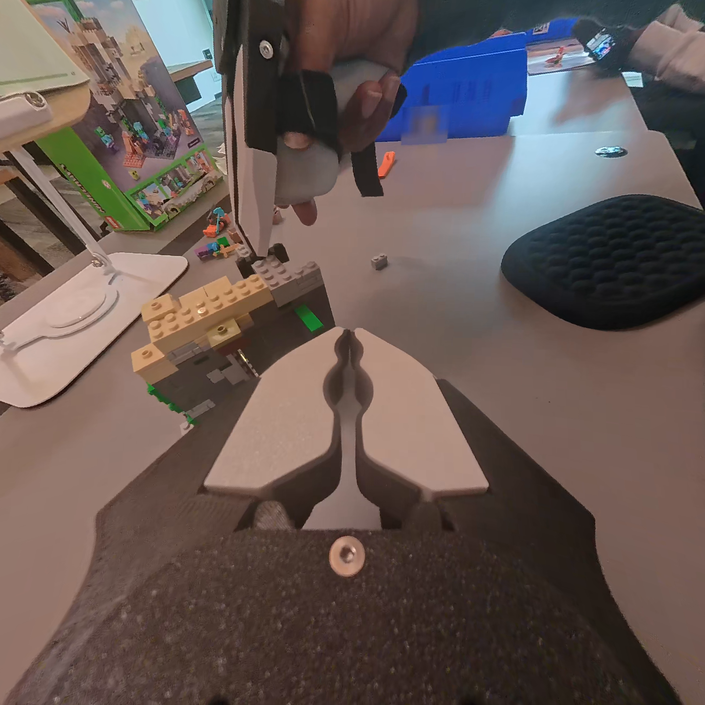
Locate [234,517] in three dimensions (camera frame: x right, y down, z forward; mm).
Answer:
(-23, 32, 58)

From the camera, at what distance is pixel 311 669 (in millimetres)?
38

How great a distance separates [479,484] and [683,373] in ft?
0.756

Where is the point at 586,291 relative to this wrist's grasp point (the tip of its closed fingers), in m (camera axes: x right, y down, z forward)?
(0.181, -0.037, 0.083)

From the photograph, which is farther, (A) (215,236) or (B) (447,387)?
(A) (215,236)

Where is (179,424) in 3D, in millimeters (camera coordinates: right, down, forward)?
(-135, 56, 230)

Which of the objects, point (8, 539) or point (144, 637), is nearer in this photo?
point (144, 637)

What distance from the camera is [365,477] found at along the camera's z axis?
0.237 ft

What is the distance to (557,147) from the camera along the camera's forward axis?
0.424 meters

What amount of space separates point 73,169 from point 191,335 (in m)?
0.452

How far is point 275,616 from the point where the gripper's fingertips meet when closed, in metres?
0.112

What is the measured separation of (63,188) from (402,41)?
3719 millimetres

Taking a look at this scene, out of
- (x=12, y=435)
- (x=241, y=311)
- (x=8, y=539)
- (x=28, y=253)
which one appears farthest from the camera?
(x=28, y=253)

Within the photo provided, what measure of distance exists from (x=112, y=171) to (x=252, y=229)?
1.271 feet

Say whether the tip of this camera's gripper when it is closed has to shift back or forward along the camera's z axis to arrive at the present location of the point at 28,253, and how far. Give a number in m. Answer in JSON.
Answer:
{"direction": "forward", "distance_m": 1.258}

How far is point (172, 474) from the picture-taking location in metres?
0.065

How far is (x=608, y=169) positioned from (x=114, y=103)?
0.639 meters

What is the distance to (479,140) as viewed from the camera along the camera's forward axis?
0.486 metres

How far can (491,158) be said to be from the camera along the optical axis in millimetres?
438

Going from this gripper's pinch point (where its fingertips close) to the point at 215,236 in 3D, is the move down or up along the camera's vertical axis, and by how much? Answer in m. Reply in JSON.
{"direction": "up", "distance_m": 0.154}

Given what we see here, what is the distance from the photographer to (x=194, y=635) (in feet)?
0.133

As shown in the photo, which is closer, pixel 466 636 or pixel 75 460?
pixel 466 636

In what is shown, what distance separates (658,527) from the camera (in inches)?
5.86

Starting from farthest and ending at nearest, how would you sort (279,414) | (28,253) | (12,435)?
1. (28,253)
2. (12,435)
3. (279,414)

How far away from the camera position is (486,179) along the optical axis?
0.400 metres

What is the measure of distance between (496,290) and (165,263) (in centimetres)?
39.5

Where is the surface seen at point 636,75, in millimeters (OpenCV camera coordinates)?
(619, -604, 645)
